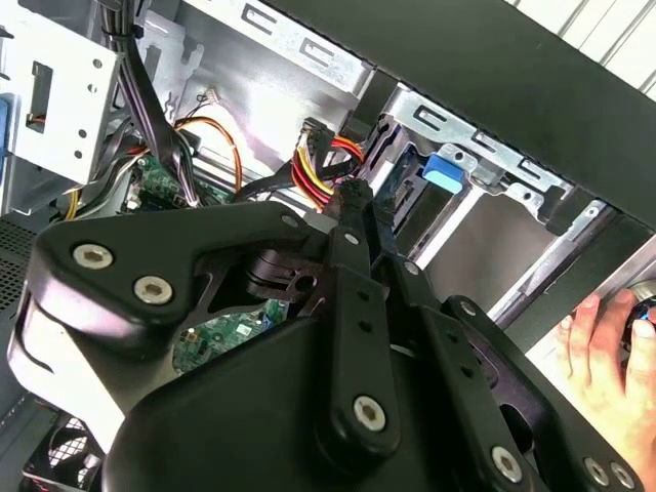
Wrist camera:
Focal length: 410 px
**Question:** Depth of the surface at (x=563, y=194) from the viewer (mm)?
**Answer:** 162 millimeters.

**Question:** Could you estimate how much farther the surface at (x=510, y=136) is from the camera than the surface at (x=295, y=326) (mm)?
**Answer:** 61 millimeters.

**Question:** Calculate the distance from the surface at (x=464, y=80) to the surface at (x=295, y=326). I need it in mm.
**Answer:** 105 millimeters.

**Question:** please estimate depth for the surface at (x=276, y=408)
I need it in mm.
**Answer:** 66 millimeters.

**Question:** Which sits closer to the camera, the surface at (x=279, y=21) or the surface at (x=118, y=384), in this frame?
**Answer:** The surface at (x=118, y=384).

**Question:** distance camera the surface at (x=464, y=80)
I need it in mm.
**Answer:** 138 millimeters.

